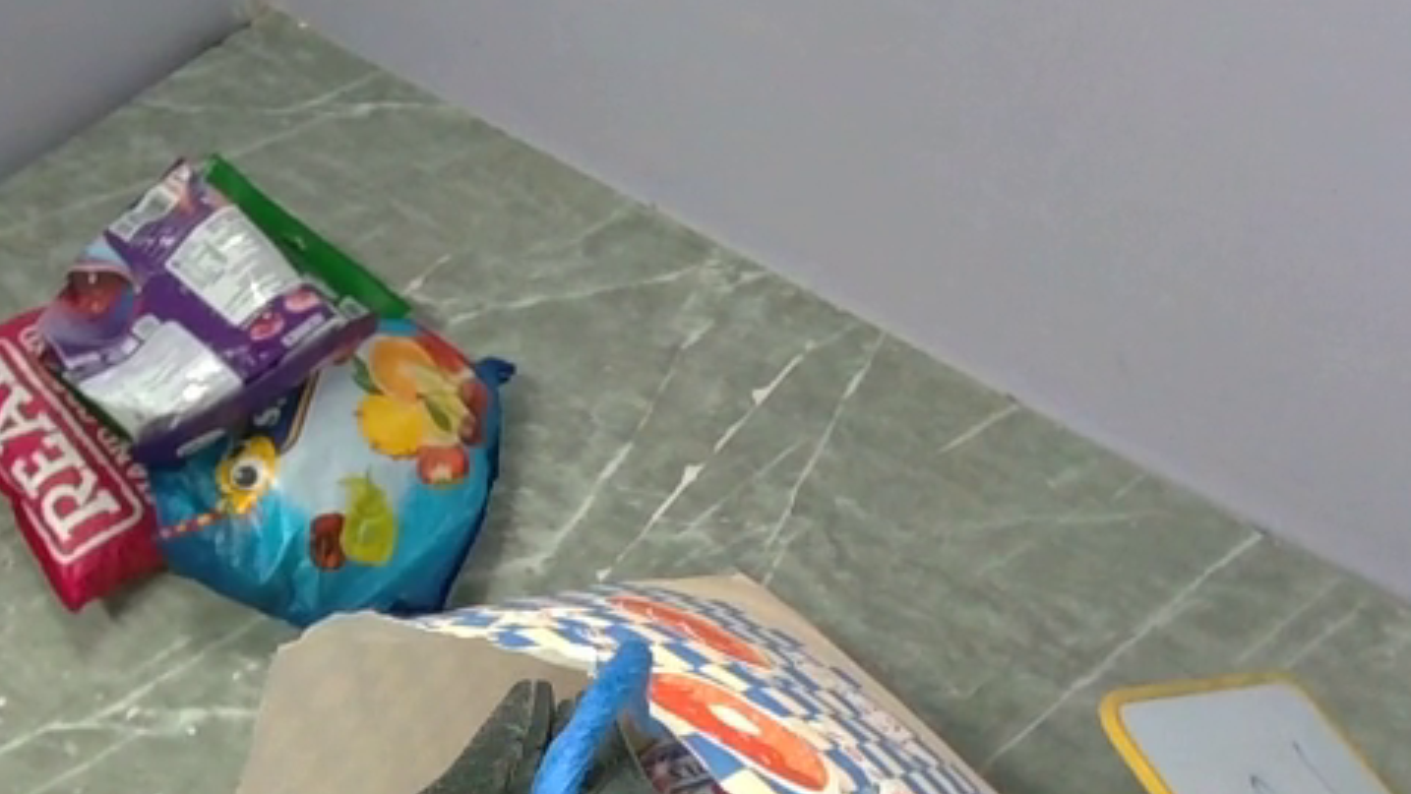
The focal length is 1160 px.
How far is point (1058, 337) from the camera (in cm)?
65.6
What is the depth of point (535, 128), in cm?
79.9
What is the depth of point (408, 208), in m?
0.764
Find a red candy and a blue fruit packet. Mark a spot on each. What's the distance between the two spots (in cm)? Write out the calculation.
Red candy: at (66, 473), depth ≈ 58.7 cm
Blue fruit packet: at (335, 506), depth ≈ 57.4 cm
Offset in the image plane ≈ 14.1 cm
Depth offset = 58.7 − 57.4 = 1.3 cm
Distance = √(offset in the image plane² + depth offset²) = √(14.1² + 1.3²) = 14.2 cm
